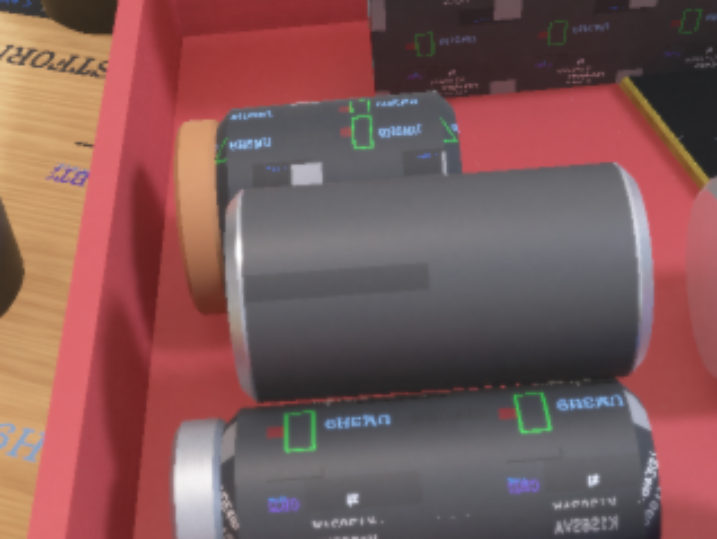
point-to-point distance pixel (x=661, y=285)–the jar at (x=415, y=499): 187 millimetres.
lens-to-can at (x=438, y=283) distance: 356 millimetres.
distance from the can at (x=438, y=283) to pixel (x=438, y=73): 247 millimetres.
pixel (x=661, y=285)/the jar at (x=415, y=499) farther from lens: Pixel (x=661, y=285).
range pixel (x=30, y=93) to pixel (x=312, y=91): 145 millimetres.
